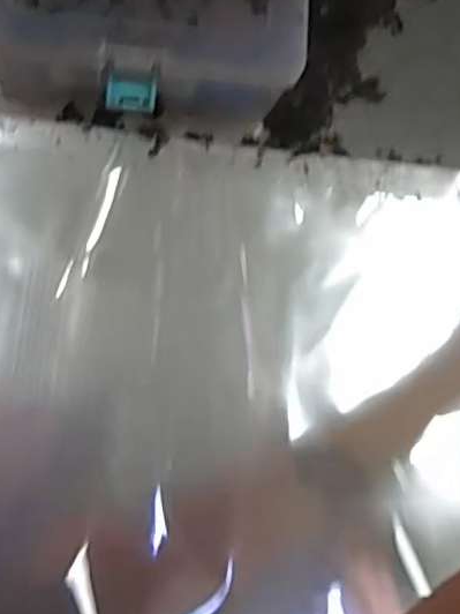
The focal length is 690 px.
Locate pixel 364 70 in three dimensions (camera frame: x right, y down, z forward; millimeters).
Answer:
(83, -148, 431)

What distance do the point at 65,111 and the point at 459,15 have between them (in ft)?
0.856

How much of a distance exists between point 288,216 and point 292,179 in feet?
0.072

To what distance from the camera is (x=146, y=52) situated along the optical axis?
0.342m

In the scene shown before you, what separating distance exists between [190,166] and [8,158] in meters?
0.109

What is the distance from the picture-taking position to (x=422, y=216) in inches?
16.83

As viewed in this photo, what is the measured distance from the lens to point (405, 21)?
44.3 centimetres

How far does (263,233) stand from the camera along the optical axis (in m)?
0.417

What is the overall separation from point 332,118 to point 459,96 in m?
0.083

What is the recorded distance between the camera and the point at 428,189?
0.425m

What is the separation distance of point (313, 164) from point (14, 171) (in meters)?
0.178

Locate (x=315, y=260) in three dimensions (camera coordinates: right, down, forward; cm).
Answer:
(4.9, -3.0, 42.0)

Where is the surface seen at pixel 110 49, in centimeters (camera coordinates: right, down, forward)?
(-6.2, -13.4, 33.8)

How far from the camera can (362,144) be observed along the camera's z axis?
1.409 feet

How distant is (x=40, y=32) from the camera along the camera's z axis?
333 mm

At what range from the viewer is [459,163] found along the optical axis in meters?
0.434

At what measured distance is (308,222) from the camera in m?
0.416
